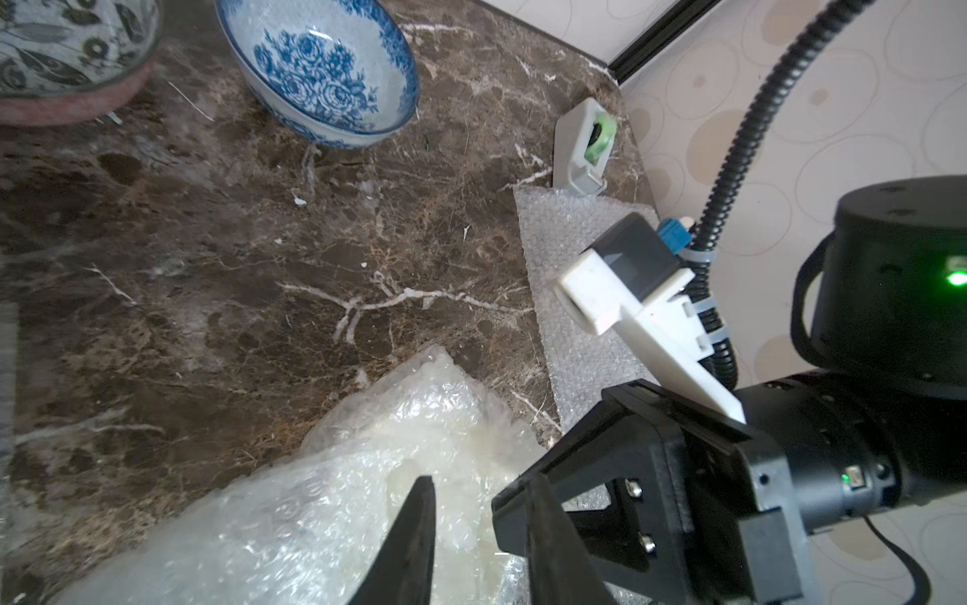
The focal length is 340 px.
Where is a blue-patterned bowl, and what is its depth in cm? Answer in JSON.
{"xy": [324, 53], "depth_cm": 24.8}
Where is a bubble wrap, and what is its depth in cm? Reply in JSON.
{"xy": [277, 540], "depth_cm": 11.8}
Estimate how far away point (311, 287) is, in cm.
22.3
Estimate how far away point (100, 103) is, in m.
0.150
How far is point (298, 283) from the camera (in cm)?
21.9
